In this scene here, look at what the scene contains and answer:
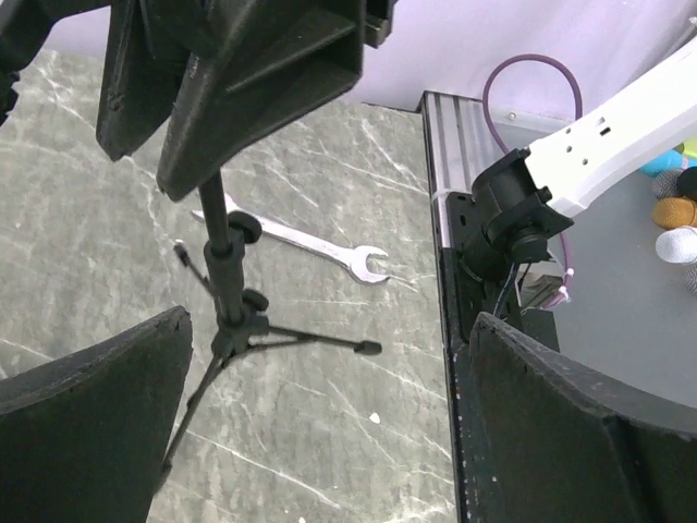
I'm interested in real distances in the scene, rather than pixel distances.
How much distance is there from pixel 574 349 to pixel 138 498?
1.640 feet

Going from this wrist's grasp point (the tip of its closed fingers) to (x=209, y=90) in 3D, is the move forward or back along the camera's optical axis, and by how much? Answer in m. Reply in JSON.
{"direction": "back", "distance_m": 0.020}

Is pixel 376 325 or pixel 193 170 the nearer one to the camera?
pixel 193 170

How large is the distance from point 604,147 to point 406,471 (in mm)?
319

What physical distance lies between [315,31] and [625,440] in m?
0.135

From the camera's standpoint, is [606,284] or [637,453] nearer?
[637,453]

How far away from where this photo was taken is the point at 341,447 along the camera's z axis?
0.414 metres

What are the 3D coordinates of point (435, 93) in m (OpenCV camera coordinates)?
(0.128, -0.249, 0.695)

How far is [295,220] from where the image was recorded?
0.530 metres

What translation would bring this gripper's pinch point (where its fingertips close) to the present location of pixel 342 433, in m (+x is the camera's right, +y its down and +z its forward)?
(0.000, 0.135, 0.271)

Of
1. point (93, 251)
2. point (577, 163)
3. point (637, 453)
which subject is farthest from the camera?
point (93, 251)

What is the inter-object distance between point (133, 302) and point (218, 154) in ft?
1.138

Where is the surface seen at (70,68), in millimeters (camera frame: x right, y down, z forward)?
(-347, -241, 583)

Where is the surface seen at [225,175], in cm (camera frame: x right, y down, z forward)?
(-14.1, -9.8, 54.3)

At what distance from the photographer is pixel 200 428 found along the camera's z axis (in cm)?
39.9

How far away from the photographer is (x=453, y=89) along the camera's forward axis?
694mm

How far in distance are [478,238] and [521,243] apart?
76 millimetres

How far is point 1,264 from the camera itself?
1.437ft

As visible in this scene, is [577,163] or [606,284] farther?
[606,284]

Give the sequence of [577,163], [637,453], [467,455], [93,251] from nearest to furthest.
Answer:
[637,453], [577,163], [467,455], [93,251]

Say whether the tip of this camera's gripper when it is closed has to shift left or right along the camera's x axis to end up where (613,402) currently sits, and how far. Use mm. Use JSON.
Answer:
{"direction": "right", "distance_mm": 50}

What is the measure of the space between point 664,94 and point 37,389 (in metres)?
0.420

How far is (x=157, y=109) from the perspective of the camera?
0.530 feet

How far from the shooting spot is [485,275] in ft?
1.688

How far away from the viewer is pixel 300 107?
6.37 inches

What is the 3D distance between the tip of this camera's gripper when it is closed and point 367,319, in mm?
338

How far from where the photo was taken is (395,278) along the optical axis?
516 mm
